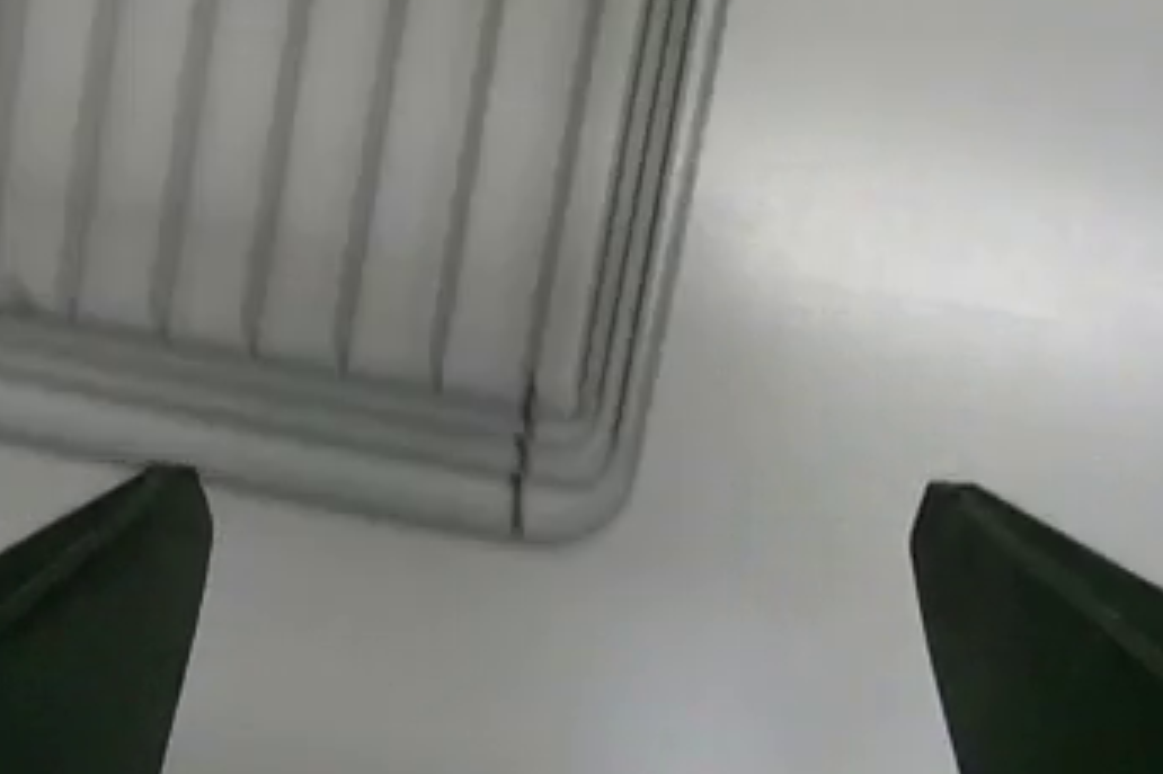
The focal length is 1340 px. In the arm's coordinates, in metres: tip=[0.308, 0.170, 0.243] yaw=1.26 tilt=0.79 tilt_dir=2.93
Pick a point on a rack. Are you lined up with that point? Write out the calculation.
Rack: pixel (194, 62)
Where the gripper would land if it went straight down: (642, 321)
Error right in the picture ≈ -0.143 m
Error up in the picture ≈ 0.082 m
Picture right, in the arm's axes = (cos(yaw), sin(yaw)) = (cos(1.26), sin(1.26)) = (0.306, 0.952)
Picture up, in the arm's axes = (-sin(yaw), cos(yaw)) = (-0.952, 0.306)
Move = error right × picture right + error up × picture up = -0.143 × (0.306, 0.952) + 0.082 × (-0.952, 0.306) = (-0.122, -0.111) m
Goal = tip + move = (0.308, 0.170) + (-0.122, -0.111) = (0.186, 0.059) m
Length of the move = √((-0.122)² + (-0.111)²) = 0.165 m
Lined up (within 0.02 m)? 0.165 ≥ 0.02, so no
